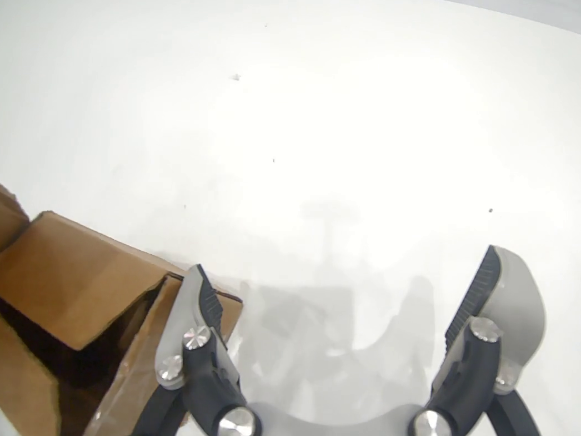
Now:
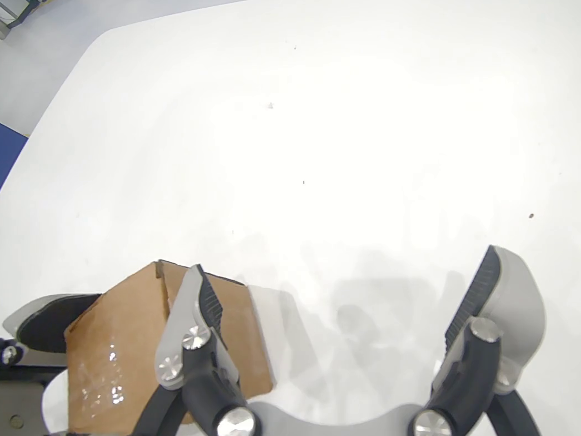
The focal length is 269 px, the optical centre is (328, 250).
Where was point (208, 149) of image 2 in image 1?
[153, 123]
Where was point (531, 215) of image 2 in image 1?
[481, 225]
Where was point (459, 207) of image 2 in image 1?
[421, 213]
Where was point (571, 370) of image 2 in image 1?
hidden
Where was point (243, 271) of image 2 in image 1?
[191, 264]
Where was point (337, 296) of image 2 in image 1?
[303, 294]
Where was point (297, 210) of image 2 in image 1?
[260, 201]
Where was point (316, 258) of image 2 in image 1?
[280, 253]
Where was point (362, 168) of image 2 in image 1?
[330, 166]
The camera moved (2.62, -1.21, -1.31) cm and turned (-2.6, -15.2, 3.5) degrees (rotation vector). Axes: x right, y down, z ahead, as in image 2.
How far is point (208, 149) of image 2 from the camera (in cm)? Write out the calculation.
Match in image 1: (153, 123)
Lens distortion: too large to triangulate
Estimated depth ~ 28.0 cm
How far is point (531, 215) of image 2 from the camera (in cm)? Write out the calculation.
Match in image 1: (481, 225)
Lens distortion: small
Corrected for the turn = (481, 225) rotated by (2.6, 15.2, -3.5) degrees = (594, 191)
Disparity in x = 594 - 531 = 63 px
Pixels from centre = 594 - 328 = 266 px
Depth = (focal length * move right - pixels from centre * move ahead) / disparity = (269 * 2.62 - 266 * (-1.31)) / 63 = (704.78 - (-348.46)) / 63 = 1053.24 / 63 = 16.7 cm
